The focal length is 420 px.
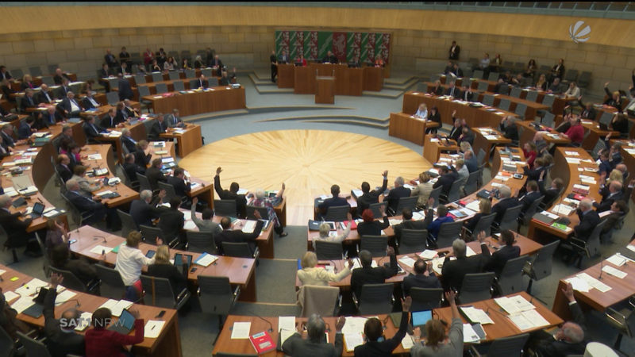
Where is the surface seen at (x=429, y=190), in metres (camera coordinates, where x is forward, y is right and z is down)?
(9.41, 2.50, 0.26)

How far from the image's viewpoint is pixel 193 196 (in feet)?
32.3

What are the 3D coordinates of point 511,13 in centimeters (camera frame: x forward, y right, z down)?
(1856, 852, -723)

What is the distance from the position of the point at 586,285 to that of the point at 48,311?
7.29 metres

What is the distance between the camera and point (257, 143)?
49.4 ft

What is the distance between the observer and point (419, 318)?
17.2 ft

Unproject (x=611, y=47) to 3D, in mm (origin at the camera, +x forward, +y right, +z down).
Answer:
(17641, 12264, -5445)

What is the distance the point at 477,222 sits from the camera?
801 cm

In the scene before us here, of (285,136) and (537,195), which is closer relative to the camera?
(537,195)

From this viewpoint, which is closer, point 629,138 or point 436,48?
point 629,138

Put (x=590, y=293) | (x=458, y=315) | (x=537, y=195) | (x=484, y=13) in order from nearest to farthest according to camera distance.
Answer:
(x=458, y=315) < (x=590, y=293) < (x=537, y=195) < (x=484, y=13)

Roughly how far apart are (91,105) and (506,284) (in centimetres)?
1405

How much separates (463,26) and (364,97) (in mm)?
5709

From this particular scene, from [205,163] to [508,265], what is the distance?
961 centimetres

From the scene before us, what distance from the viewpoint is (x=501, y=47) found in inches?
846

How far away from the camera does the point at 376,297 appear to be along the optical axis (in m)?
6.02

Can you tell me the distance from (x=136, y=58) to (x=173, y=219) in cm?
1569

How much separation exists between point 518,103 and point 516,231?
805cm

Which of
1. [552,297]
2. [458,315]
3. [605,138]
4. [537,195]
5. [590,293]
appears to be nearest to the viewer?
[458,315]

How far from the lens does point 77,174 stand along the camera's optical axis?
355 inches

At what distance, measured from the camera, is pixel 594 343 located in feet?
14.1

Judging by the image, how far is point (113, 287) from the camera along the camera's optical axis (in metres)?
6.21

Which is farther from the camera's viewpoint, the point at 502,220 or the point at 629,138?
the point at 629,138
